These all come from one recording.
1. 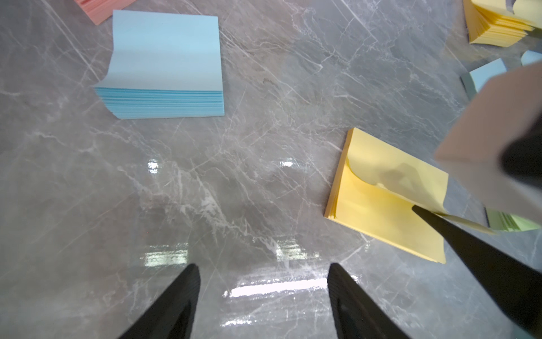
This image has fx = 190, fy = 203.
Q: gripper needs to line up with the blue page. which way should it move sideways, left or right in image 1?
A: left
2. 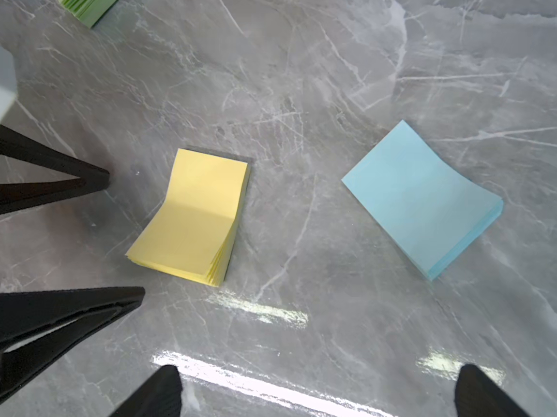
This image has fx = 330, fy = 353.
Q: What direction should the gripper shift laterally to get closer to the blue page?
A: right
